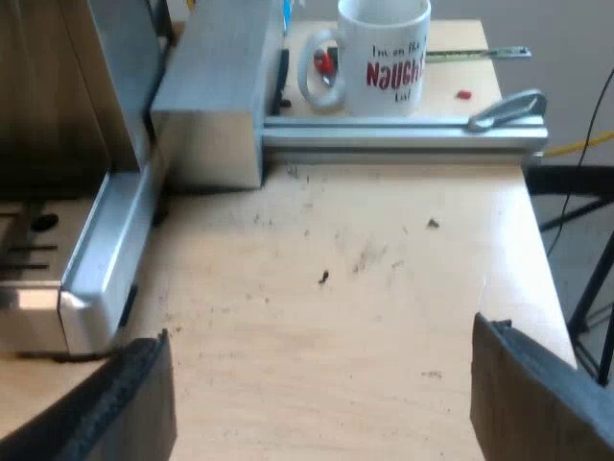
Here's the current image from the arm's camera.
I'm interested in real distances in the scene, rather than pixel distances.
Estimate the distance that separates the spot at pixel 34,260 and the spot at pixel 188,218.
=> About 12.7 centimeters.
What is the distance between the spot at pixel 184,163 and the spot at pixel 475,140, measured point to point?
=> About 24.0 centimeters.
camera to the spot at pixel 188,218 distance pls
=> About 47.1 centimeters.
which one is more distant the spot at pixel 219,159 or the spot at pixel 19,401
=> The spot at pixel 219,159.
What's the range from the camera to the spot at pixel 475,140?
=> About 48.9 centimeters.
